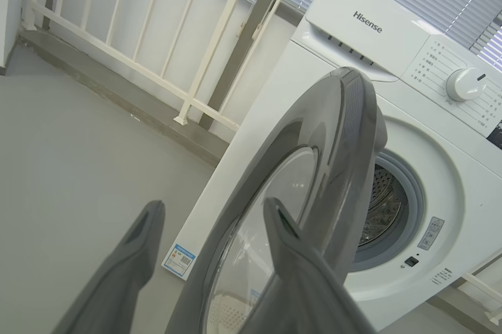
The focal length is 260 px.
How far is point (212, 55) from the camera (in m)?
1.10
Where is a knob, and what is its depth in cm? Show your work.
Pixel: (467, 81)
Edge pixels: (446, 87), (486, 82)
Apparent span = √((486 - 446)² + (87 - 82)²) = 40 px
Physical span ≈ 5.9 cm
Distance = focal length · physical span / apparent span = 260 · 5.9 / 40 = 38.4 cm
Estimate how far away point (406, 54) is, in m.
0.39
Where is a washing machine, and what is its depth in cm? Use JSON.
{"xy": [460, 176], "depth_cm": 43.4}
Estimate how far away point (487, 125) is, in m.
0.40
